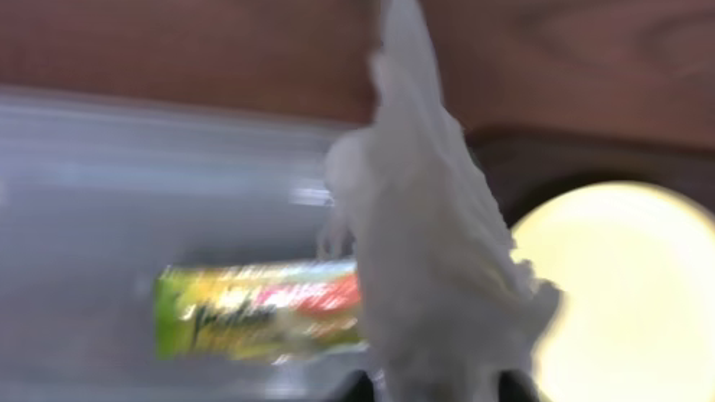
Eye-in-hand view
In a straight line, how far is the wrapper near (271, 313) from the fingertips?
A. 48 cm
B. 11 cm
C. 18 cm
D. 29 cm

C. 18 cm

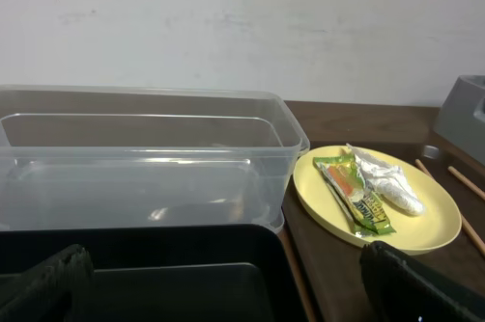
In a straight line, how far is the snack wrapper near (341, 173) from the fingertips?
A. 12 cm
B. 35 cm
C. 20 cm
D. 59 cm

B. 35 cm

